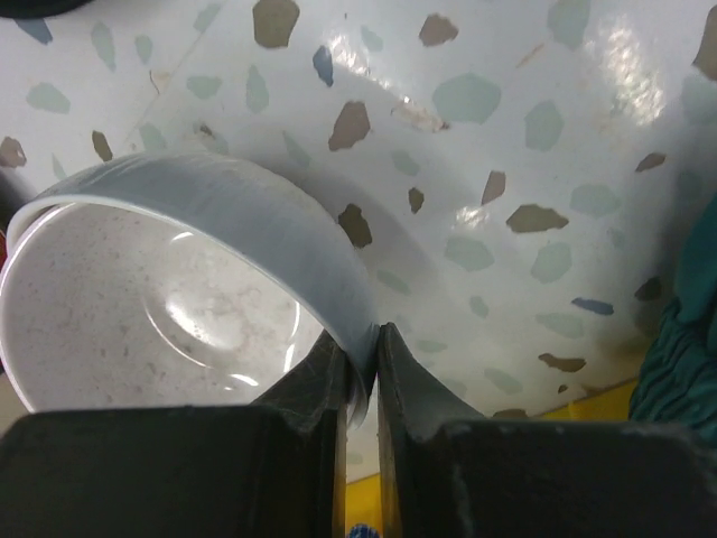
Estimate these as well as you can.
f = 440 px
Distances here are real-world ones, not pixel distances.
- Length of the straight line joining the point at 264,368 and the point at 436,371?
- Roughly 3.4 in in a straight line.
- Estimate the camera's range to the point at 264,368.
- It's about 7.2 in away.
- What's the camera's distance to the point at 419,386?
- Maybe 3.5 in.
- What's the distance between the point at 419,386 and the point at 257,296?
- My estimate is 4.1 in.
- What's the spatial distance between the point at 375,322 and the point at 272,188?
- About 2.0 in.
